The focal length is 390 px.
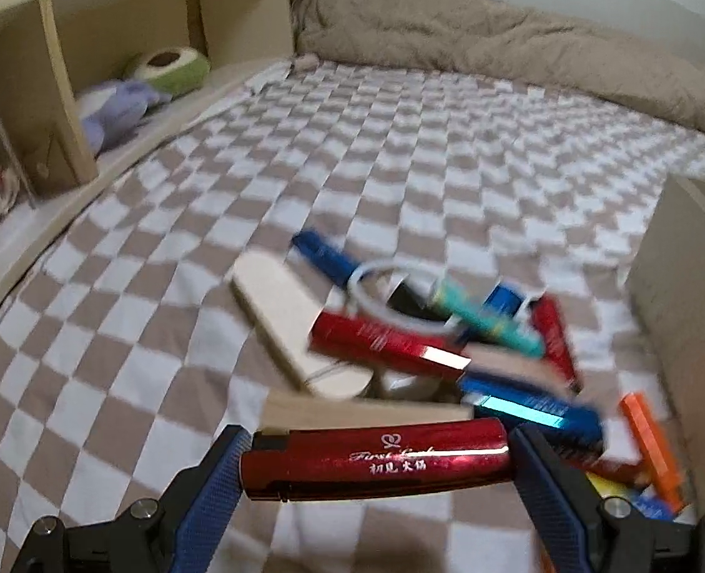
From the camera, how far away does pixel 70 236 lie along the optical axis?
0.302 metres

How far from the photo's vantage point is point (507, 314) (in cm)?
23.8

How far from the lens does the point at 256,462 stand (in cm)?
9.9

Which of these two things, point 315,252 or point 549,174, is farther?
point 549,174

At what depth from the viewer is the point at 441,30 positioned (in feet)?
2.465

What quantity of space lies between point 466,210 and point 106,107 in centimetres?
49.3

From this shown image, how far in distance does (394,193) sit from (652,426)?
0.296m

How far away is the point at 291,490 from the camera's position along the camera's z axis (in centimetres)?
9.7

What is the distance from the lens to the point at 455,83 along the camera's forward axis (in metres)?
0.724

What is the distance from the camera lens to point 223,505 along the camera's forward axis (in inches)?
3.28

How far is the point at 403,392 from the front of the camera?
0.601 ft

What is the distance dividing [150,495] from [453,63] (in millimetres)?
962

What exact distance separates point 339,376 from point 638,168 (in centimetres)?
56.1

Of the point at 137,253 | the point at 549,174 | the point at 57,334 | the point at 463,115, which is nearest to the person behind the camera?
the point at 57,334

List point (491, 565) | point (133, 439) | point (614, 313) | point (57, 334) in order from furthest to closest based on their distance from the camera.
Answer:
point (614, 313), point (57, 334), point (133, 439), point (491, 565)

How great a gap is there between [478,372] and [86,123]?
553mm

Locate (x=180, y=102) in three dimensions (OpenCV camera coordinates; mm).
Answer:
(-313, -341, 590)

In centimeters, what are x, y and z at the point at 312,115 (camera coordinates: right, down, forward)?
(-6.2, -25.9, 53.7)

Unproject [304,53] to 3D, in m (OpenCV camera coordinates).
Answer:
(-0.126, -0.583, 0.827)

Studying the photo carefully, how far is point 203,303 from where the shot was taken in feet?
0.766

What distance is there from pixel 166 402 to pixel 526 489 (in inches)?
7.12

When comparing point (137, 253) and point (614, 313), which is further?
point (137, 253)

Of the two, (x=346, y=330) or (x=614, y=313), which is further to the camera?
(x=614, y=313)
